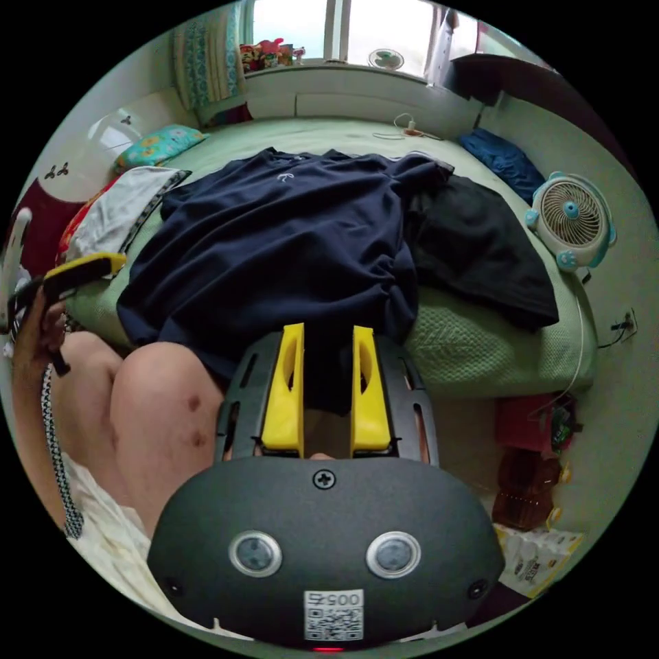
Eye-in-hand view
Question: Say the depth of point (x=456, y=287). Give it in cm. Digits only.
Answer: 18.5

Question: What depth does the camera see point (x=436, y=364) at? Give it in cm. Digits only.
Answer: 19.7

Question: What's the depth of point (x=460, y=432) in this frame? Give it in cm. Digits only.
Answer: 53.2

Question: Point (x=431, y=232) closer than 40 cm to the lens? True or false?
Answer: True

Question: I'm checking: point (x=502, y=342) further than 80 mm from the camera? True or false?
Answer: True

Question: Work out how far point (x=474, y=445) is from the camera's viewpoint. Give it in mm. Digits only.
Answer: 508

